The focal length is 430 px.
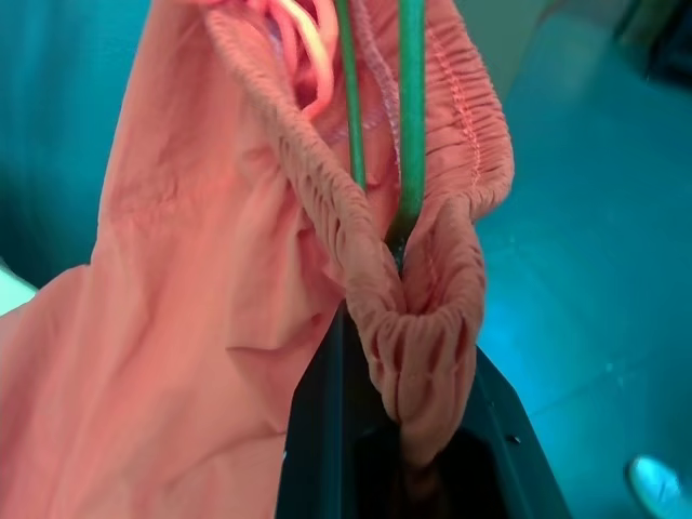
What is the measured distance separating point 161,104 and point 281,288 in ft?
0.238

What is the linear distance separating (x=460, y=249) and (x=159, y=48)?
0.353ft

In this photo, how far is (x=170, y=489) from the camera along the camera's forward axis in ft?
0.375

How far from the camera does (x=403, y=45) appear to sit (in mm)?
87

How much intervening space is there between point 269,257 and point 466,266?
0.059 meters

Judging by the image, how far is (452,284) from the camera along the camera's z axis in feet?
0.209

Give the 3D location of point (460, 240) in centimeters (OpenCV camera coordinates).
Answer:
(1.8, -0.3, 6.5)

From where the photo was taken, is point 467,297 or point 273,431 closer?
point 467,297

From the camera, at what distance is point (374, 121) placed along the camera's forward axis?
0.108 meters

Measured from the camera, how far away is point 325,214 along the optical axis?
7.9 centimetres

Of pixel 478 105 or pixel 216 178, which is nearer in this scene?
pixel 478 105

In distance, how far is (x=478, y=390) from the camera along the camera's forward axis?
0.202 feet

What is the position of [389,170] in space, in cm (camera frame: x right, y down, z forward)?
(1.2, -2.2, 10.8)

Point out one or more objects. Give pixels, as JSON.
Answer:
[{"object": "wire hanger", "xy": [410, 119]}]

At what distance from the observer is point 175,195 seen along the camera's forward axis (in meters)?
0.144

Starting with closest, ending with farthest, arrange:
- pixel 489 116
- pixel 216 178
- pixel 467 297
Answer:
pixel 467 297 < pixel 489 116 < pixel 216 178

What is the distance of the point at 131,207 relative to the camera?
0.476ft

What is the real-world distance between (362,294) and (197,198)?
0.315 feet
